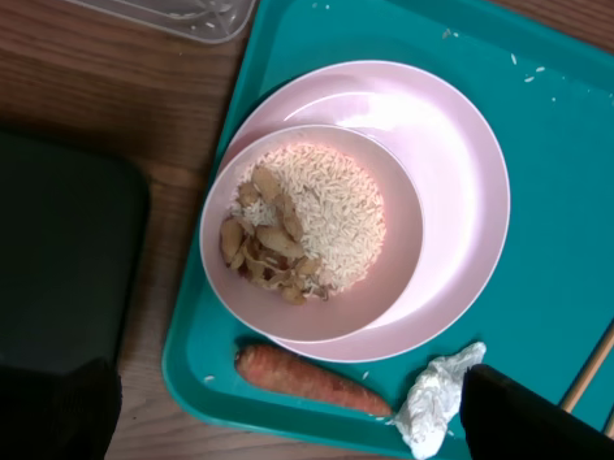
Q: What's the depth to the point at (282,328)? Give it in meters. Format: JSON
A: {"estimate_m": 0.240}
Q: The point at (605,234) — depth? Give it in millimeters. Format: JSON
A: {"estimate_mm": 312}
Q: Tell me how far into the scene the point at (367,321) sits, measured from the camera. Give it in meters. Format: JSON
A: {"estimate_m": 0.243}
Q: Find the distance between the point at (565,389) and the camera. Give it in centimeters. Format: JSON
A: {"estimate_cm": 33.8}
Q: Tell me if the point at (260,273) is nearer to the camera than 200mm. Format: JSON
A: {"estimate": false}
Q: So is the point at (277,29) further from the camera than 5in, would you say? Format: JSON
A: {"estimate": true}
